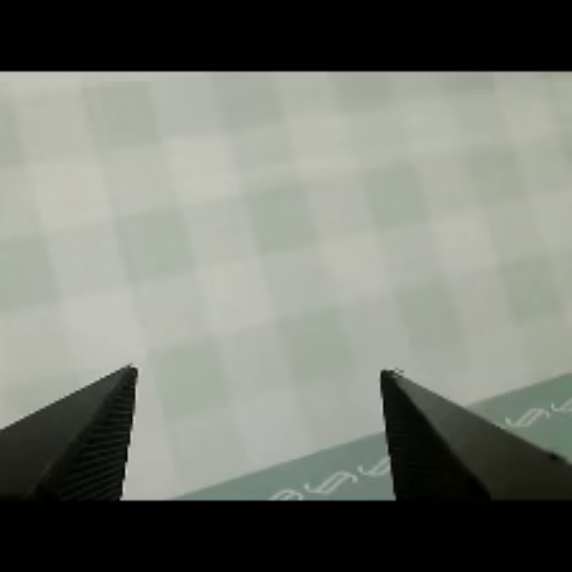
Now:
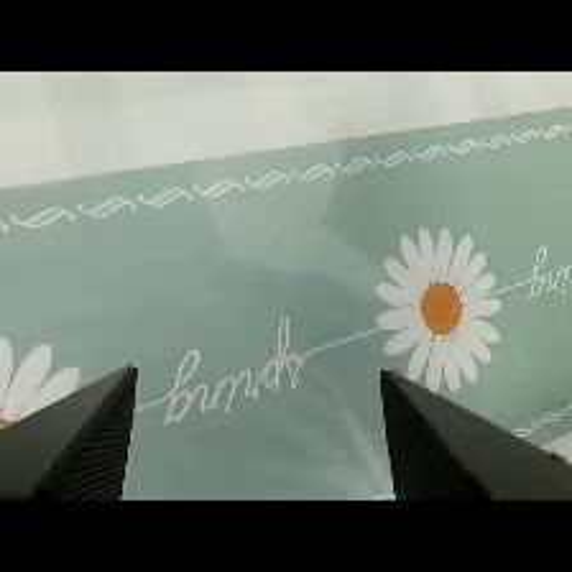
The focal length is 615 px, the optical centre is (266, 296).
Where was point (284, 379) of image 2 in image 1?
out of view
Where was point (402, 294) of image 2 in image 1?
out of view
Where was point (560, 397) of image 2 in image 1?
out of view
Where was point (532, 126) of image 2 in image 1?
out of view
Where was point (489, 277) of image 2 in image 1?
out of view
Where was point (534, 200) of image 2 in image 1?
out of view
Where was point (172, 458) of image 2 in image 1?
out of view
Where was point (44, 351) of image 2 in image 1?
out of view
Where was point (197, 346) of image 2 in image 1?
out of view
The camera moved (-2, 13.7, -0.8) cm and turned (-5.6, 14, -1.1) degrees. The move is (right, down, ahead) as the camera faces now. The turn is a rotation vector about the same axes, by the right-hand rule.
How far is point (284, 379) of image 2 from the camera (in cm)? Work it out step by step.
Match in image 1: out of view, so can't triangulate
Depth by eye ≈ 39.1 cm
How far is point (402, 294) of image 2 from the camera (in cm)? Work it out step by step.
Match in image 1: out of view, so can't triangulate
Depth by eye ≈ 43.9 cm
